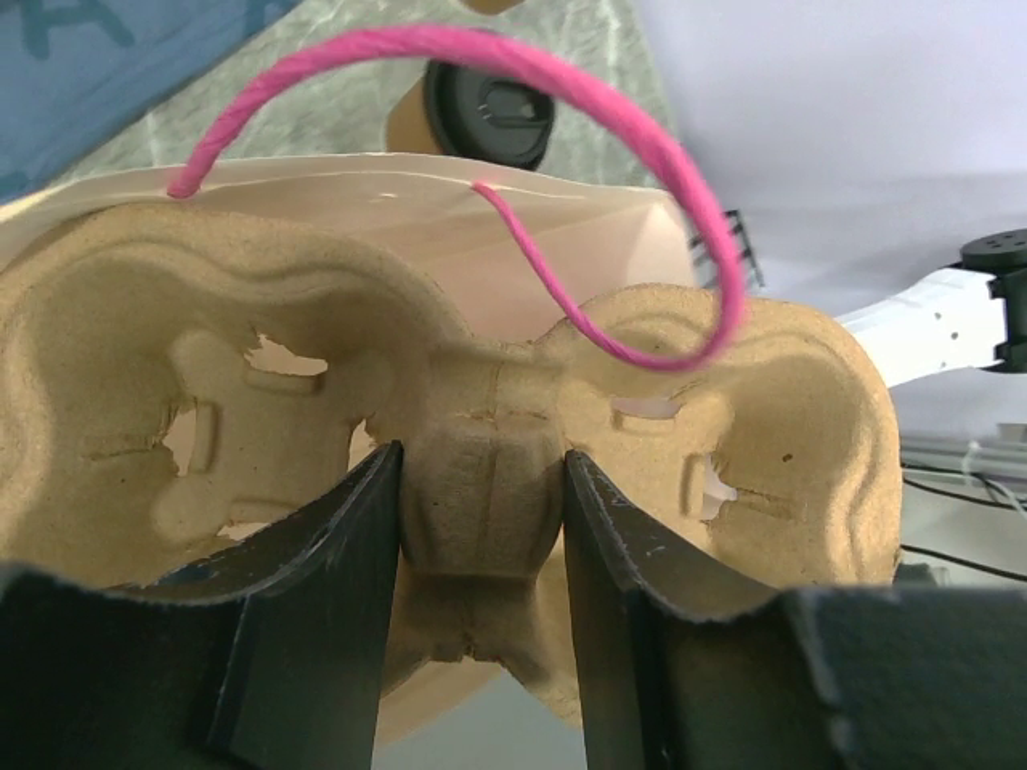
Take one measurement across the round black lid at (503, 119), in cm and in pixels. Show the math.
Physical size ≈ 8.1 cm
Edges: (423, 105), (553, 129)
Apparent size = sqrt((553 - 423)^2 + (129 - 105)^2) = 132 px
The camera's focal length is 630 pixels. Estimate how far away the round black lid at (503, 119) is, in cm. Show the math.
Distance = focal length * physical size / apparent size = 630 * 8.1 / 132 = 38.7 cm
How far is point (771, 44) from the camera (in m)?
0.557
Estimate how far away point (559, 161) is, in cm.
52.6
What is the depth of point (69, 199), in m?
0.121
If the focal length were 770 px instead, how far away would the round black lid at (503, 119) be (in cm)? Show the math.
Distance = focal length * physical size / apparent size = 770 * 8.1 / 132 = 47.2 cm
